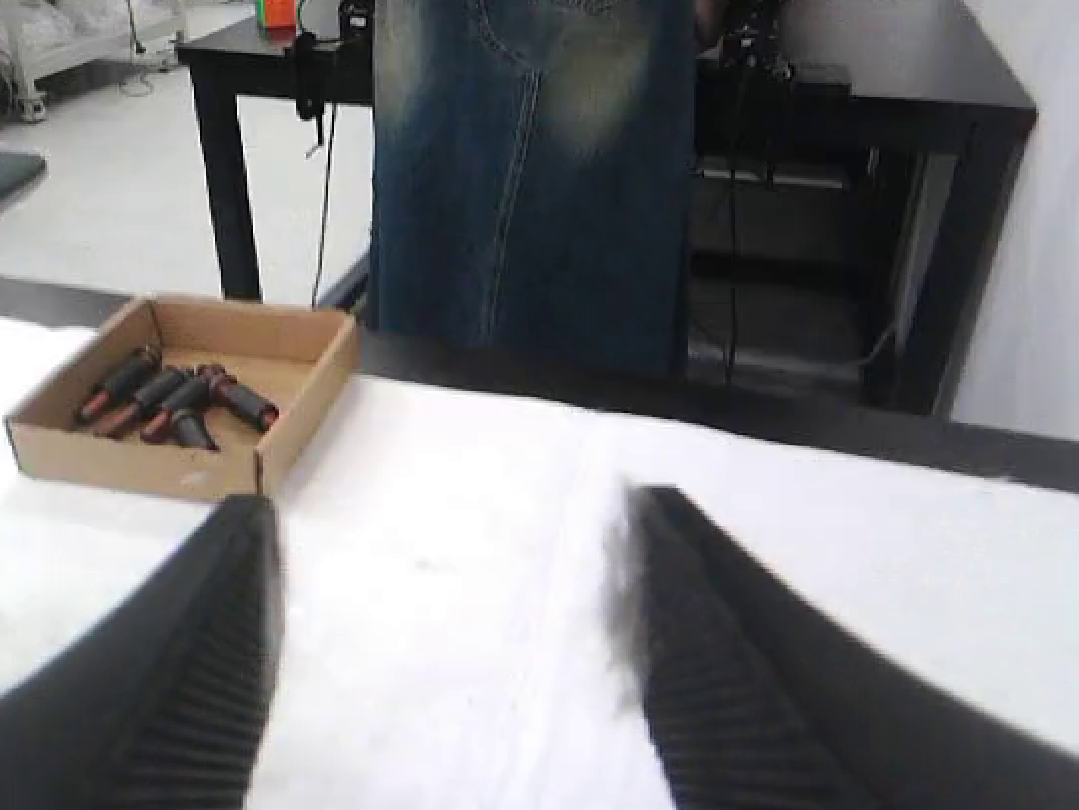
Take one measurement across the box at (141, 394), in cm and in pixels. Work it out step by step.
True size ≈ 16.8 cm
Opposite edges: (39, 385), (328, 411)
Size in pixels = √((328 − 39)² + (411 − 385)²) = 290 px
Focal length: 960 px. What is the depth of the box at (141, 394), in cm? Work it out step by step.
Distance from the camera = focal length × true size / size in pixels = 960 × 16.8 / 290 = 55.6 cm
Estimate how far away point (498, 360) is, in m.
0.667
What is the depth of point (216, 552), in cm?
9.8
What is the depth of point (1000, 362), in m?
1.182
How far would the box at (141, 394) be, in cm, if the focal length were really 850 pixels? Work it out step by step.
Distance from the camera = focal length × true size / size in pixels = 850 × 16.8 / 290 = 49.2 cm
